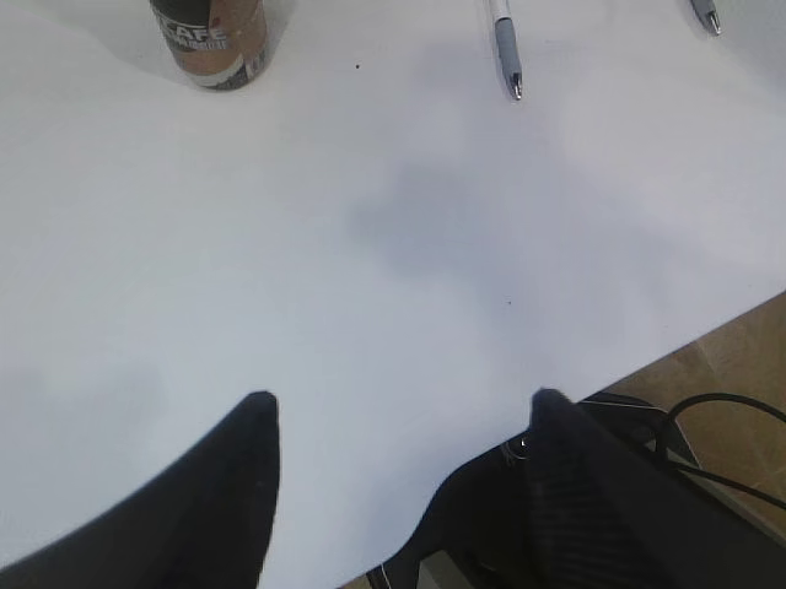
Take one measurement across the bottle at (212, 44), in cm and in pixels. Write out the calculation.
Physical size ~ 5.3 cm
Opposite edges: (168, 44), (264, 44)
Size in the image = 264 - 168 = 96 px
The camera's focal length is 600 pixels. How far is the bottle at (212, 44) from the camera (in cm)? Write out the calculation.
Depth = focal length * physical size / size in the image = 600 * 5.3 / 96 = 33.1 cm
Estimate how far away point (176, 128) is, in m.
0.368
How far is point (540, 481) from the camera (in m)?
0.110
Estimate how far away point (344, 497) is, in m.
0.332
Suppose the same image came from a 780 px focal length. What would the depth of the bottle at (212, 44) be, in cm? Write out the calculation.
Depth = focal length * physical size / size in the image = 780 * 5.3 / 96 = 43.1 cm
